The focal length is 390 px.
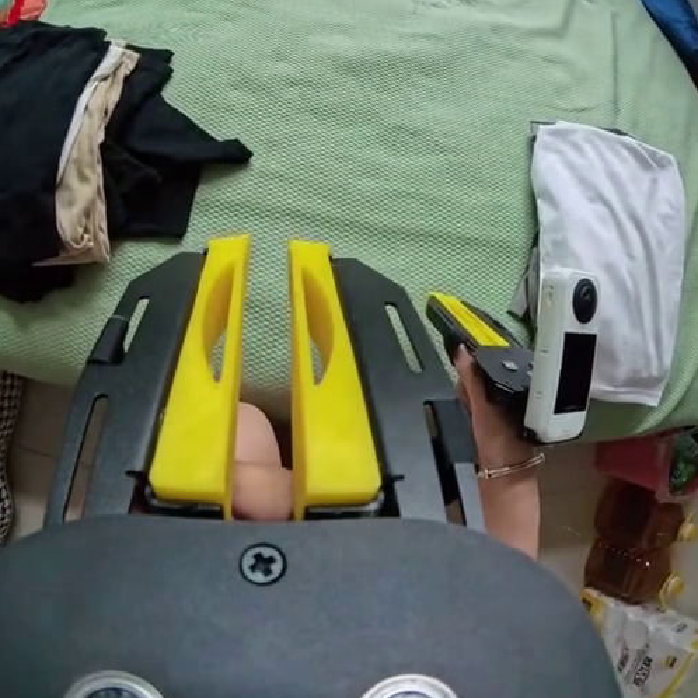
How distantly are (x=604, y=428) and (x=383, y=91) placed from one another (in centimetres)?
72.8

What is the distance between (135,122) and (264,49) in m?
0.252

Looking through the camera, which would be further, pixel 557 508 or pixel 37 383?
pixel 557 508

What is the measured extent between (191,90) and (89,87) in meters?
0.163

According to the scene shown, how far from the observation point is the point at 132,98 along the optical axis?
416 millimetres

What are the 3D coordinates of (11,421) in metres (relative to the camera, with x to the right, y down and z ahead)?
(-0.859, 0.240, 0.784)

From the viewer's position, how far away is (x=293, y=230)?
0.521m

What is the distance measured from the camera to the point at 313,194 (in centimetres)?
52.5

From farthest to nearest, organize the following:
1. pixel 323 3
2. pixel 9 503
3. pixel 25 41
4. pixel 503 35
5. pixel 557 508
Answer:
pixel 557 508 > pixel 9 503 > pixel 503 35 > pixel 323 3 > pixel 25 41

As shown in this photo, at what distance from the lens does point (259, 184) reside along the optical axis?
1.658 ft

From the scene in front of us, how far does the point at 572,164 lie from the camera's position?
536 millimetres

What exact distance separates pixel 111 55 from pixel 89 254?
30.0cm

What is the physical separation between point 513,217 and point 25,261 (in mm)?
716

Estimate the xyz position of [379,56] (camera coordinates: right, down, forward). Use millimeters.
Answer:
(73, -485, 549)

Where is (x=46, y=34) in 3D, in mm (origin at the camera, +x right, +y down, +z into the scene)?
(-427, -444, 326)

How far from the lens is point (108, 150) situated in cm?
40.9

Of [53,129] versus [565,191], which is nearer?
[53,129]

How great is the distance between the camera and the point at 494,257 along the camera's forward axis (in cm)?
58.2

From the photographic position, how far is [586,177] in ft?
1.734

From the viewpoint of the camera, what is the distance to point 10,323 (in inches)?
16.89

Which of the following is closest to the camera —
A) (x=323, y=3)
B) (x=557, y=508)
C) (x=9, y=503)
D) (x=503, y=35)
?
(x=323, y=3)

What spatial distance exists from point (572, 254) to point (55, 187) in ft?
2.293

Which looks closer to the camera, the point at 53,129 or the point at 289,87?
the point at 53,129
